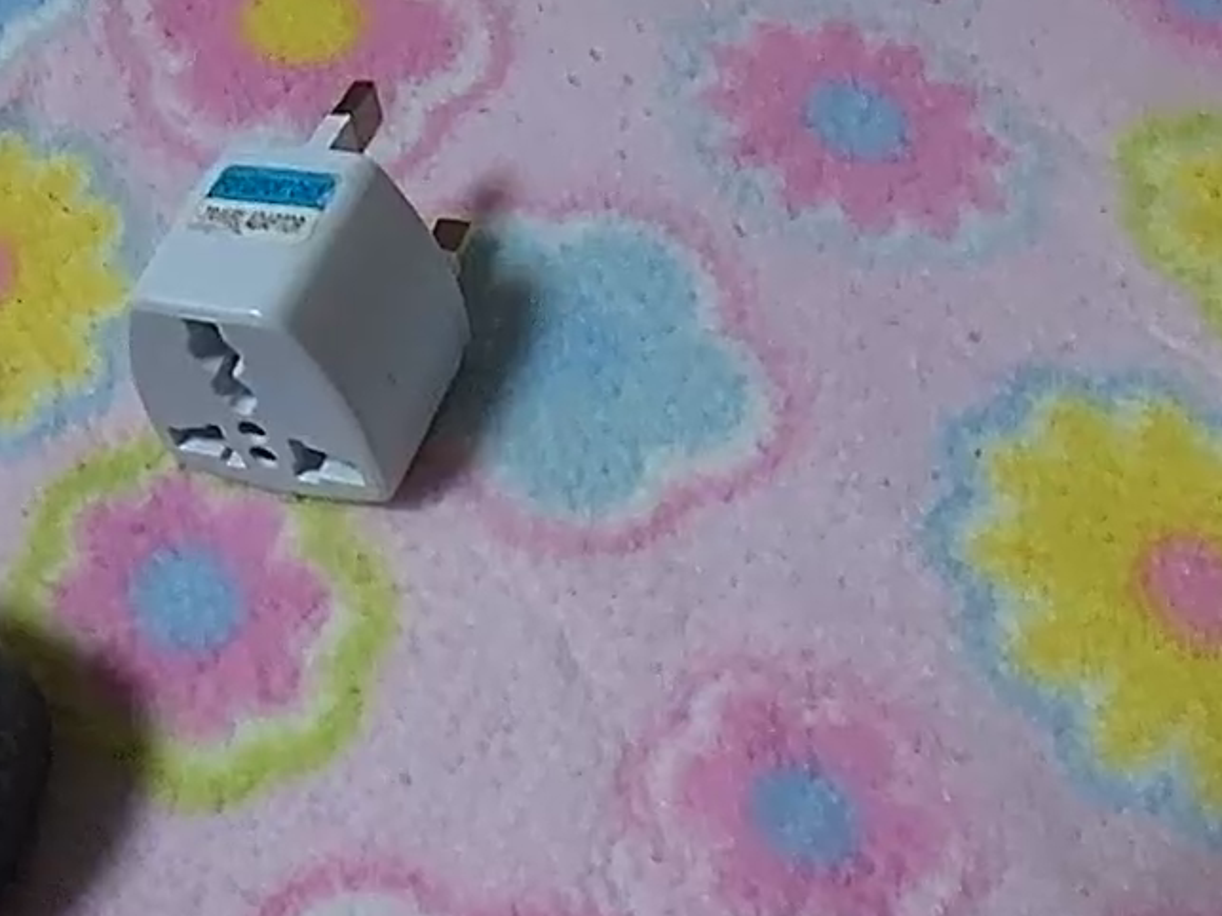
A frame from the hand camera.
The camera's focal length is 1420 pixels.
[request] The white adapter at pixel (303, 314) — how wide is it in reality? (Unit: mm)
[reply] 44 mm
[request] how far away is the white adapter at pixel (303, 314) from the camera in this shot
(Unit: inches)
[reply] 6.3 in
